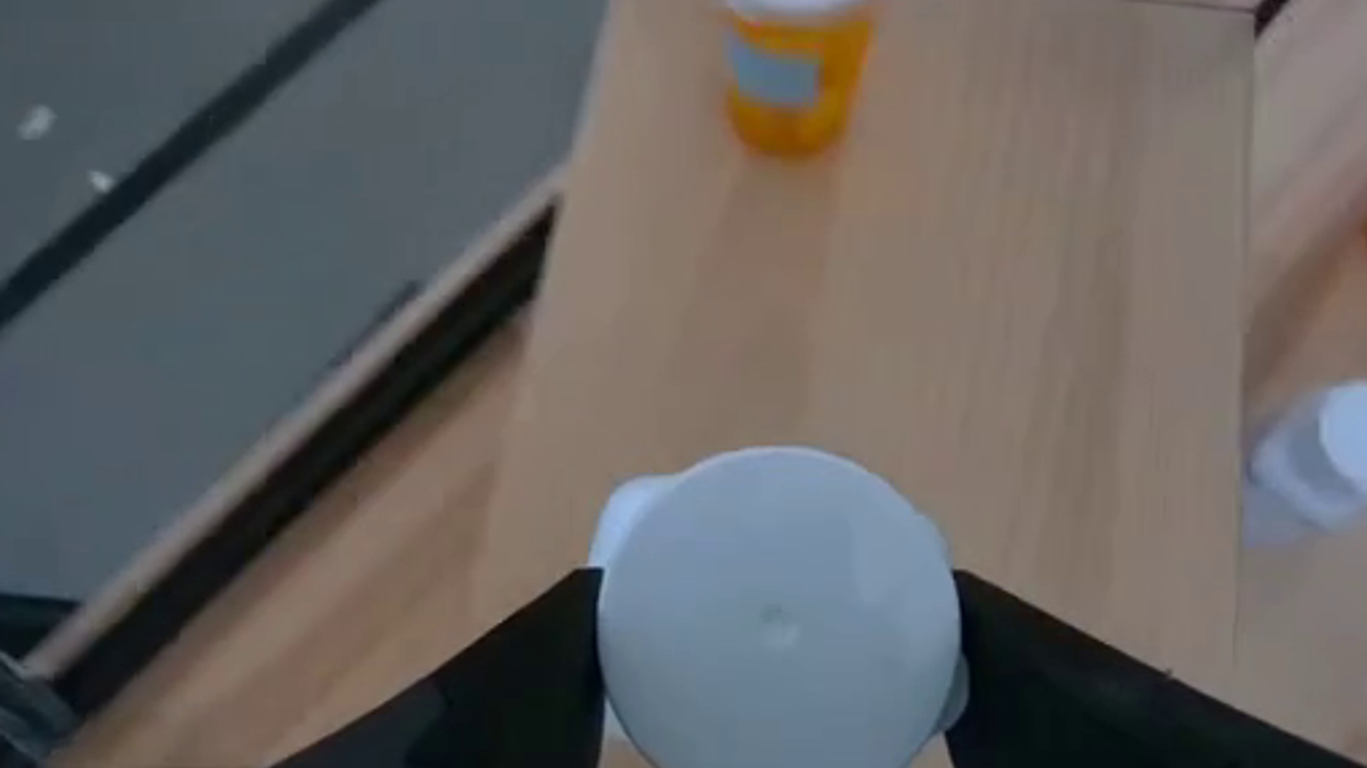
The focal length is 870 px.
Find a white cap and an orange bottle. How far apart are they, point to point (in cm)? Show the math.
White cap: pixel (777, 586), depth ~ 8.9 cm
Orange bottle: pixel (798, 20), depth ~ 19.9 cm
Offset in the image plane ~ 11.6 cm
Depth offset = 19.9 - 8.9 = 11.0 cm
Total distance = sqrt(offset in the image plane**2 + depth offset**2) = sqrt(11.6**2 + 11.0**2) = 16.0 cm
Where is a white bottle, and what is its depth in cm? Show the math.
Location: (1344, 457)
Opposite edges: (1300, 404), (1358, 519)
Size in the image = sqrt((1358 - 1300)**2 + (519 - 404)**2) = 129 px
Actual size ~ 4.5 cm
Depth = focal length * actual size / size in the image = 870 * 4.5 / 129 = 30.3 cm
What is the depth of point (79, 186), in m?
1.417
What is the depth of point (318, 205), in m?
1.386
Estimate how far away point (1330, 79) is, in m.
0.416
